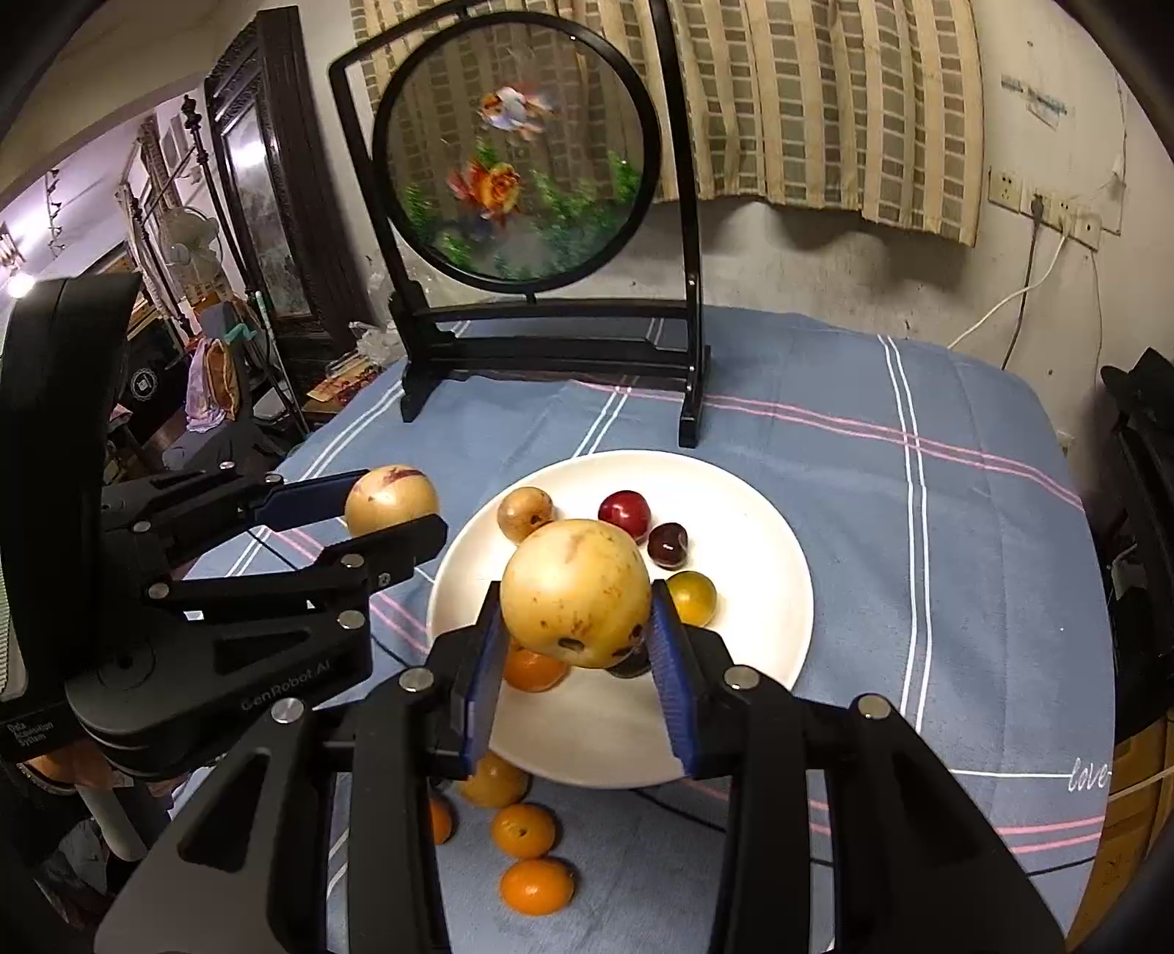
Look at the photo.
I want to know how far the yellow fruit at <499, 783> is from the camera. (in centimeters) 20.9 cm
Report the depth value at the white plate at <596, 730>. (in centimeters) 24.5 cm
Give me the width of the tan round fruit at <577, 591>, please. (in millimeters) 36 mm
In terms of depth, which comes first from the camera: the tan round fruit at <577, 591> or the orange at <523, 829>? The tan round fruit
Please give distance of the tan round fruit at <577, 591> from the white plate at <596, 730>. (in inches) 7.7 in
